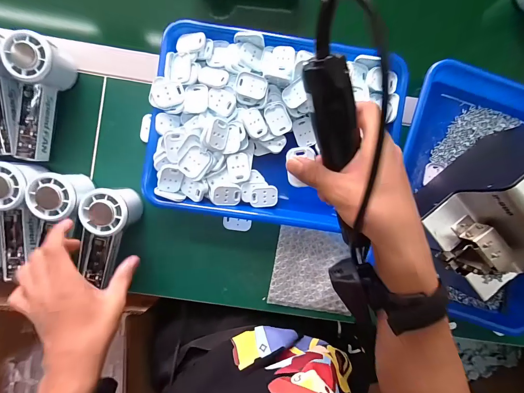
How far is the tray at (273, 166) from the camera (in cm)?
37.8
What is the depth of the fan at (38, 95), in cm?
35.6
